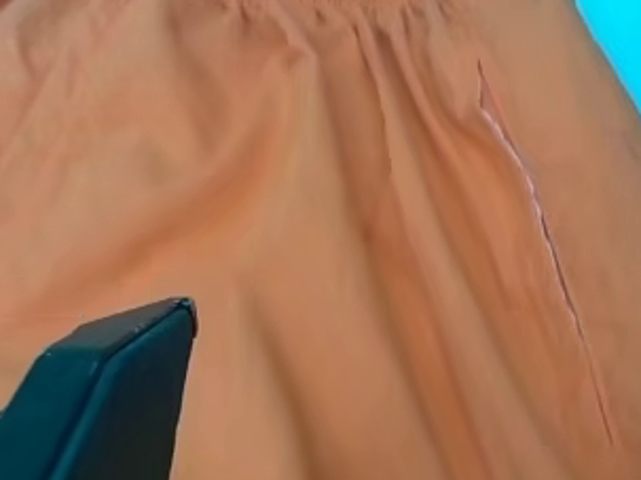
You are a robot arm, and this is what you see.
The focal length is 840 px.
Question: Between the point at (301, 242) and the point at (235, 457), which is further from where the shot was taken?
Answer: The point at (301, 242)

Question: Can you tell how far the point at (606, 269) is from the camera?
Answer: 19.3 centimeters

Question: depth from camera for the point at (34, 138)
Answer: 28.7 centimeters

